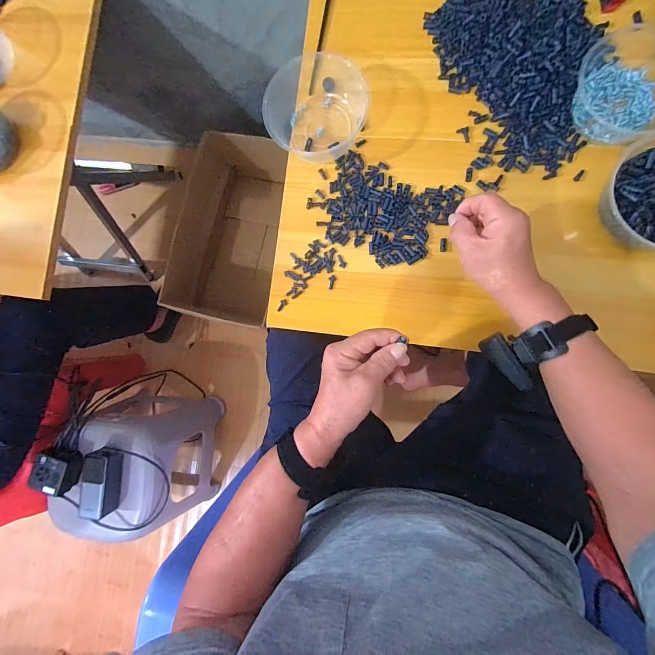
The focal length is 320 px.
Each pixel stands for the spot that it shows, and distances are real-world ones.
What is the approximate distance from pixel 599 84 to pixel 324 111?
36.4cm

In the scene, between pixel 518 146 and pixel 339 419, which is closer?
pixel 339 419

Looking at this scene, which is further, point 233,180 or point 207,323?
point 207,323

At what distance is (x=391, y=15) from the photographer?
479 millimetres

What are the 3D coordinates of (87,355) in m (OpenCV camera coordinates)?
(-0.613, 0.072, 0.827)

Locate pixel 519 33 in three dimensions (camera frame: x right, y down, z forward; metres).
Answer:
(0.251, -0.384, 0.424)

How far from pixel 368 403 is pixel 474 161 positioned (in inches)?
14.74

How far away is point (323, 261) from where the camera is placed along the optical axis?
18.90 inches

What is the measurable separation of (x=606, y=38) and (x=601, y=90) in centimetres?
7.9

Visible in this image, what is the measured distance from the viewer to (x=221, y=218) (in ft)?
3.27

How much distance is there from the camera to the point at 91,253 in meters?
1.11

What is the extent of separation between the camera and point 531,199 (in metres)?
0.45

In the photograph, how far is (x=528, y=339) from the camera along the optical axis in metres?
0.34

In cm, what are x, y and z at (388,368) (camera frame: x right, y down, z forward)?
(6.0, 4.0, 32.0)

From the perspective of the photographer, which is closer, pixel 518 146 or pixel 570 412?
pixel 570 412

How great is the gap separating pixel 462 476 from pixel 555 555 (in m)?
0.13

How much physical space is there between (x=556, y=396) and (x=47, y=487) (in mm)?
978

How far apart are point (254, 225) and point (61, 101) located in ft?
1.78

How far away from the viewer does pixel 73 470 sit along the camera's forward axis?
0.77m

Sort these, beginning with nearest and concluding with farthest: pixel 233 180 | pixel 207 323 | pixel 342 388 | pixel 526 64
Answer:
1. pixel 342 388
2. pixel 526 64
3. pixel 233 180
4. pixel 207 323

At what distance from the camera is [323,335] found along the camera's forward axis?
1.574 ft

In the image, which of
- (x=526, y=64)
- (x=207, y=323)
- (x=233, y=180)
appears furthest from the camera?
(x=207, y=323)

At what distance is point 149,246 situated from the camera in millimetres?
1137
